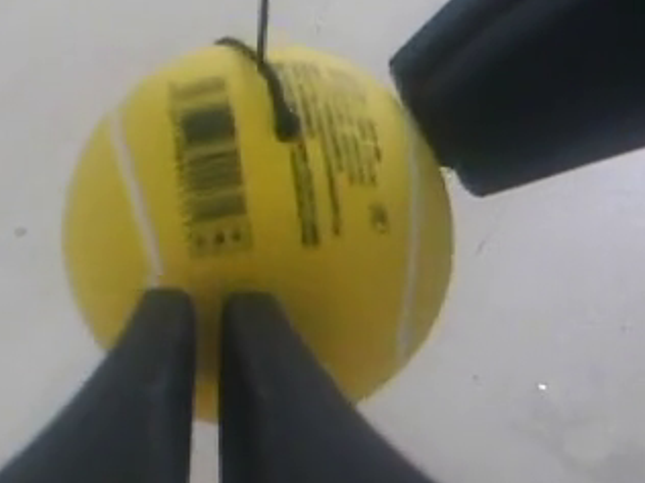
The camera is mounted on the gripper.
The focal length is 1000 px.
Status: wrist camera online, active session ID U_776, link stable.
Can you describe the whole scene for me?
A yellow ball with white curved lines, a barcode and small black printing sits against a pale, whitish surface, with a thin dark cord at its top. Two blurry dark gripper fingers reach in from the bottom, and a smooth black object juts in from the upper right.
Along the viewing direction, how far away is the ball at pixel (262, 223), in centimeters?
The camera is 13.0 centimetres from the ball at pixel (262, 223).
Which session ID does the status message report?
The active session ID is U_776.
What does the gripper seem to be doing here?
It seems to be reaching for or handling a yellow ball.
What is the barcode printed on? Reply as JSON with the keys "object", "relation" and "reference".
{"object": "barcode", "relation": "on", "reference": "yellow ball"}
